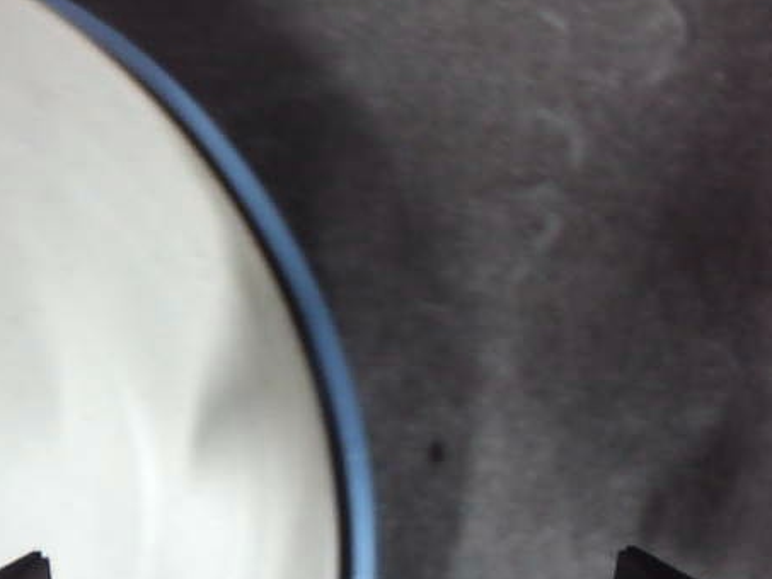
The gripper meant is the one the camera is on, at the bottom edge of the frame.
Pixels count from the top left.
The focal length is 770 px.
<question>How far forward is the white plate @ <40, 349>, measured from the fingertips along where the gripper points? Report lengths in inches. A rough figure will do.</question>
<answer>around 2in</answer>
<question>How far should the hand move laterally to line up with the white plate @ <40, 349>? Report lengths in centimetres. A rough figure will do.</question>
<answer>left by 6cm</answer>
